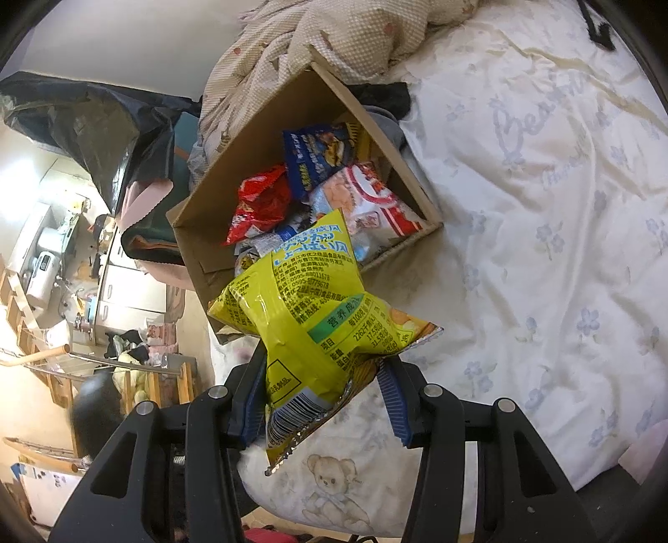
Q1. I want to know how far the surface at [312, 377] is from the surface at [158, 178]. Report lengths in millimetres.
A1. 693 mm

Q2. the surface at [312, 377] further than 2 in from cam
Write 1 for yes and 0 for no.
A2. 1

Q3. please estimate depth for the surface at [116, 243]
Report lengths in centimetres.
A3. 221.1 cm

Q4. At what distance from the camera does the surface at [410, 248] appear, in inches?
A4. 9.8 in

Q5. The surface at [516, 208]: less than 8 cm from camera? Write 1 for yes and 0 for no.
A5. 0

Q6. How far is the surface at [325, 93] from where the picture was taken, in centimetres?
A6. 21.9 cm

